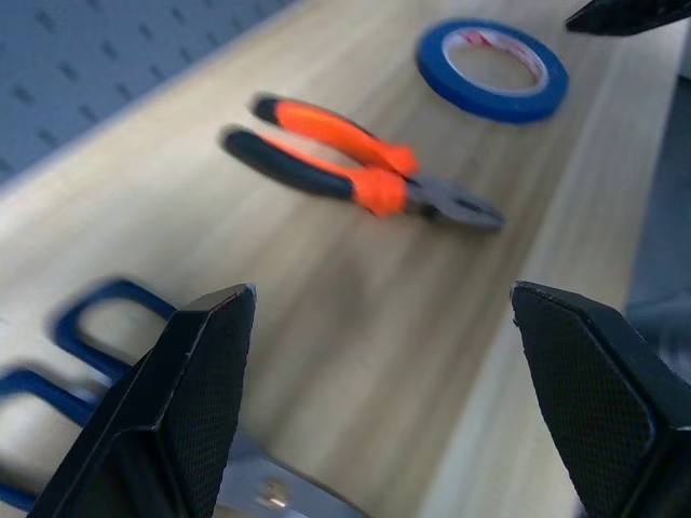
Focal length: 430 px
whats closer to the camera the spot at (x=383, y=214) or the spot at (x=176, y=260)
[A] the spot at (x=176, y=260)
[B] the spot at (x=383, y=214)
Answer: [A] the spot at (x=176, y=260)
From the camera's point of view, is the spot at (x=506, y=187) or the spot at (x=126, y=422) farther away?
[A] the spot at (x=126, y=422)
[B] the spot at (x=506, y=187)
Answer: [B] the spot at (x=506, y=187)
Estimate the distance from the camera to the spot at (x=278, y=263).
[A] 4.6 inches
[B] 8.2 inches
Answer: [B] 8.2 inches
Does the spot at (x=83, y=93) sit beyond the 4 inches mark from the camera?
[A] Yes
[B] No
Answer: [A] Yes
